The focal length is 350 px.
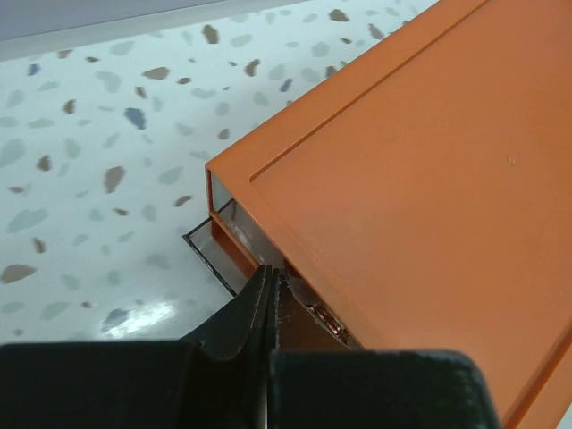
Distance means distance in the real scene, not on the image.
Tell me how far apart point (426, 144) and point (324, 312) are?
0.087 m

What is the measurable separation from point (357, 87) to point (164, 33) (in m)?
0.228

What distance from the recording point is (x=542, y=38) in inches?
7.29

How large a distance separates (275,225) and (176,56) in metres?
0.237

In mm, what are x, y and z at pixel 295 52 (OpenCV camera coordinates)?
(3, -153, 322)

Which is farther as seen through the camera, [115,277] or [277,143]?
[115,277]

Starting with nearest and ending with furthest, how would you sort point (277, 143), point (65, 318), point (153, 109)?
point (277, 143) → point (65, 318) → point (153, 109)

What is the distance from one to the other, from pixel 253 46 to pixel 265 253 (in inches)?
9.52

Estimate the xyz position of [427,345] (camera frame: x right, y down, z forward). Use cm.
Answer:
(5.2, 4.9, 13.3)

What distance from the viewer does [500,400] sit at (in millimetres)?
135

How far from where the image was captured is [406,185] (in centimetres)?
14.8

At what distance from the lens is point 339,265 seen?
133 millimetres

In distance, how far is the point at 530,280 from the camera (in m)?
0.151

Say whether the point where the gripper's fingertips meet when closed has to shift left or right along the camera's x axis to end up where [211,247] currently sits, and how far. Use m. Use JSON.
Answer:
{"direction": "left", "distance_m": 0.053}

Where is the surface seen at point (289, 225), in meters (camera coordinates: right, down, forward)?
(-0.001, 0.003, 0.133)

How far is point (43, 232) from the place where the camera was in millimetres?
244

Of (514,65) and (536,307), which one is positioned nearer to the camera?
(536,307)

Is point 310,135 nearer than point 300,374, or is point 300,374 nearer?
point 300,374

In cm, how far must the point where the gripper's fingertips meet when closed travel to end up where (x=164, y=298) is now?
13.7

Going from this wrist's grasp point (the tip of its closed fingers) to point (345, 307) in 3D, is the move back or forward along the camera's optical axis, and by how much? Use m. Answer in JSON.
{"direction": "back", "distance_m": 0.020}

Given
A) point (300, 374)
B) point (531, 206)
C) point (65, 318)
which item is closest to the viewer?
point (300, 374)

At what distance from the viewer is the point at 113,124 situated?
271 millimetres

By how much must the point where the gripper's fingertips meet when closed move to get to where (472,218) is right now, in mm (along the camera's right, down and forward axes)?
(87, -24, 3)

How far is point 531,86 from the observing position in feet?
0.578

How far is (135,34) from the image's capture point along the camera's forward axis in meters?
0.295

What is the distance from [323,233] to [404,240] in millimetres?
35
